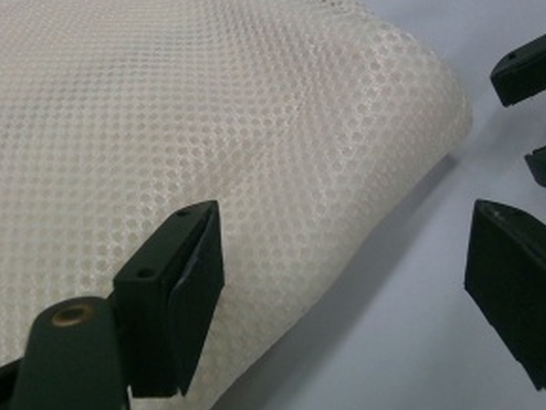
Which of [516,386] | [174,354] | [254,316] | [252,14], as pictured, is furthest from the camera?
[252,14]

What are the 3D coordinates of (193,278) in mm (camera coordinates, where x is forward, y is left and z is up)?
(82, 15, -14)

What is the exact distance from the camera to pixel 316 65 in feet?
0.53

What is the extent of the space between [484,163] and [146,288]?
17.9cm

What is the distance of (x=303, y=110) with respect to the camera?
158 millimetres

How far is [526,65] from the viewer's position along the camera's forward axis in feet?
0.52

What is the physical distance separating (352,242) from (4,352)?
10.9cm

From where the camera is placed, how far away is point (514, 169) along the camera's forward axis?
0.627ft

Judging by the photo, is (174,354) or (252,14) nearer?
(174,354)

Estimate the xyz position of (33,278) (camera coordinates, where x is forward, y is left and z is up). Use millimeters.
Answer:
(139, 77, -24)

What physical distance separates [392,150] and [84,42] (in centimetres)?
15.0

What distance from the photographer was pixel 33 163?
15.7 cm

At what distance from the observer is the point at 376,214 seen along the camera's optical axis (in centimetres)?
15.5

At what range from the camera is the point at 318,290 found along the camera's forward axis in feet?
0.47

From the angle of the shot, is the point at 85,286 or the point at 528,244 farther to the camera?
the point at 85,286

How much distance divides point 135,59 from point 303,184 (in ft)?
0.32

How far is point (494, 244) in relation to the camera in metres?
0.08
